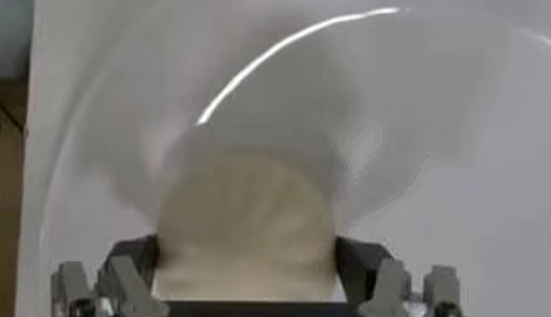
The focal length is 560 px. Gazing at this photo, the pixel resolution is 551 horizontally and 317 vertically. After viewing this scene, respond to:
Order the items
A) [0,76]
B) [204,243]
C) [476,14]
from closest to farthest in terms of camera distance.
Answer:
[204,243] → [476,14] → [0,76]

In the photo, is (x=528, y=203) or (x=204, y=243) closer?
(x=204, y=243)

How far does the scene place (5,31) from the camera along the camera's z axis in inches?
31.08

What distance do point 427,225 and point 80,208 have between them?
0.155m

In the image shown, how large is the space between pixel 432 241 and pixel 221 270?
9.8 centimetres

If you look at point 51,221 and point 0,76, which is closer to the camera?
point 51,221

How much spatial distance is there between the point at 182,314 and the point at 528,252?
0.168 metres

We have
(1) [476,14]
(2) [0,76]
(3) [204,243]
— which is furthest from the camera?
(2) [0,76]

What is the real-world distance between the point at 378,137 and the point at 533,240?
0.267 feet

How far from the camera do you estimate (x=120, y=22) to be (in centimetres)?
25.7

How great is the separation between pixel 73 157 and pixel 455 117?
17.0cm

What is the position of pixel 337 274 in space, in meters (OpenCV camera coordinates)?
(0.025, 0.047, 0.234)

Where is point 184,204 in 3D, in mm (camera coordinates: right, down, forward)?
(-38, 19, 228)

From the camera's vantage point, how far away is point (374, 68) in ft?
0.829

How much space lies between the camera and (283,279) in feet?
0.751

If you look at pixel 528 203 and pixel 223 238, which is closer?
pixel 223 238

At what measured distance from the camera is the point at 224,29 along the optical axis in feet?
0.785

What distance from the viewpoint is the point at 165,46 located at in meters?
0.235

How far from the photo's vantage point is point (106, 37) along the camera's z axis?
25.7 centimetres

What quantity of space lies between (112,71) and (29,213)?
8.4 cm

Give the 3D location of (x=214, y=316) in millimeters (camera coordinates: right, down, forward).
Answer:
(-18, 46, 165)

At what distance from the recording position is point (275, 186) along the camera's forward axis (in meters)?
0.233

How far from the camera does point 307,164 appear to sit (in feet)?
0.840
